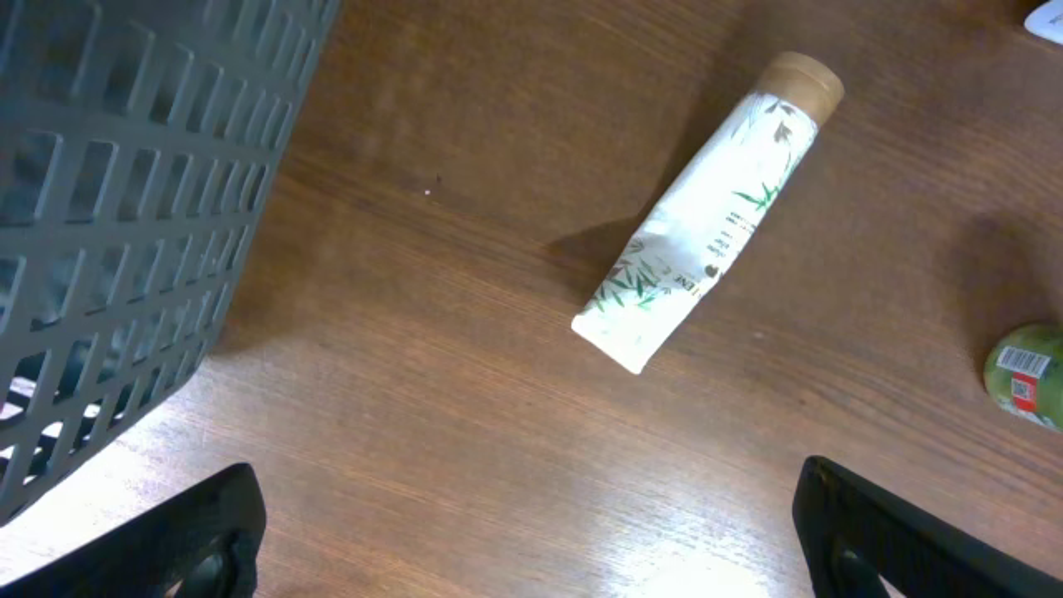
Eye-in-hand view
1. Looking at the picture, what's the actual width of the tube near (688,241)? Use a full sentence.
A grasp on the tube near (688,241) requires a jaw opening of about 5.8 cm.
2. How long do you think the tube near (688,241) is? Use a full sentence.
Measured end to end, the tube near (688,241) is approximately 20.6 cm.
3. What depth does the camera see the grey basket near (153,85) at? Use a full sentence.
The camera is separated from the grey basket near (153,85) by 17.7 cm.
4. the depth at the tube near (688,241)? Use a full sentence.
Seen from the camera, the tube near (688,241) lies at a depth of 33.6 cm.
